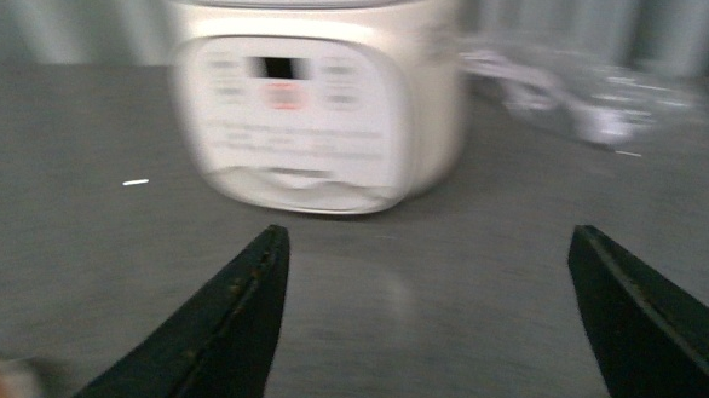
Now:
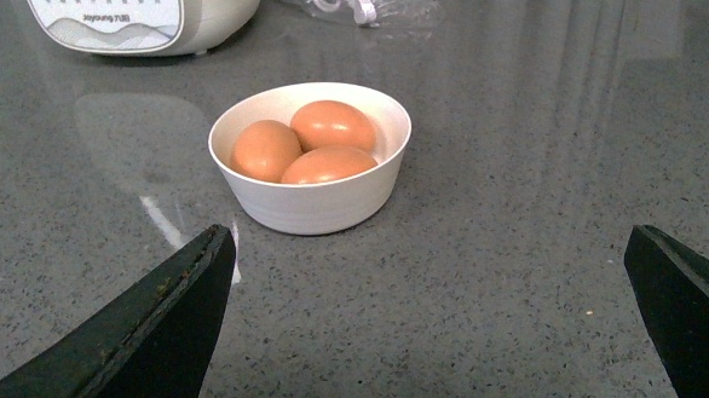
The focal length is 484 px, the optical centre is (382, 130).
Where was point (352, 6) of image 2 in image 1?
[580, 111]
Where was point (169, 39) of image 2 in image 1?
[380, 202]
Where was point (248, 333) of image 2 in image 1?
out of view
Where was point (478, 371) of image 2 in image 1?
out of view
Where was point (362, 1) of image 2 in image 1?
[604, 112]
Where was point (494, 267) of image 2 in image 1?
out of view
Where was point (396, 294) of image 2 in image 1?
out of view
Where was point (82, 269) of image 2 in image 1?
out of view
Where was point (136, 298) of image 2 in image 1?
on the gripper
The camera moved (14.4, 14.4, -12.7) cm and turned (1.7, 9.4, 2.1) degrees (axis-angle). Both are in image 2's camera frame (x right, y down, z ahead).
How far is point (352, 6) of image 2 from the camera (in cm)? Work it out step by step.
Same point in image 1: (580, 111)
Lens distortion: small
Corrected for the turn = (580, 111) rotated by (-1.7, -9.4, -2.1) degrees = (492, 121)
Shift in x = 492 - 352 = 140 px
Pixels from centre = 492 - 382 = 110 px
Depth = (focal length × move right - pixels from centre × move ahead) / shift = (484 × 14.4 - 110 × (-12.7)) / 140 = (6969.6 - (-1397)) / 140 = 8366.6 / 140 = 59.8 cm
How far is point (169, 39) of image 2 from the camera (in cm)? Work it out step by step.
Same point in image 1: (380, 202)
Lens distortion: small
Corrected for the turn = (380, 202) rotated by (-1.7, -9.4, -2.1) degrees = (303, 219)
Shift in y = 219 - 39 = 180 px
Pixels from centre = 219 - 130 = 89 px
Depth = (focal length × move down - pixels from centre × move ahead) / shift = (484 × 14.4 - 89 × (-12.7)) / 180 = (6969.6 - (-1130.3)) / 180 = 8099.9 / 180 = 45.0 cm
